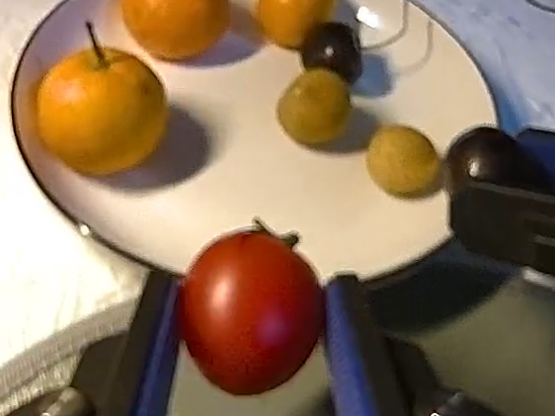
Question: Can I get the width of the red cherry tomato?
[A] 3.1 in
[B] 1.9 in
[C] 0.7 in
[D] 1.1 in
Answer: D

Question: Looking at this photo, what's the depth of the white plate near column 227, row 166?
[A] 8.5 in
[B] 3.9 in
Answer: A

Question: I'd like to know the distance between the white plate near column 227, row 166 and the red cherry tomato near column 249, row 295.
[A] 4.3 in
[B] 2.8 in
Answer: A

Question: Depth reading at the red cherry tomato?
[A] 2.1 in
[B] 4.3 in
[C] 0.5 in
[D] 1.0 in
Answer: B

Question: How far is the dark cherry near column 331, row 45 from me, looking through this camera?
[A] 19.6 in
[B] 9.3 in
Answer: B

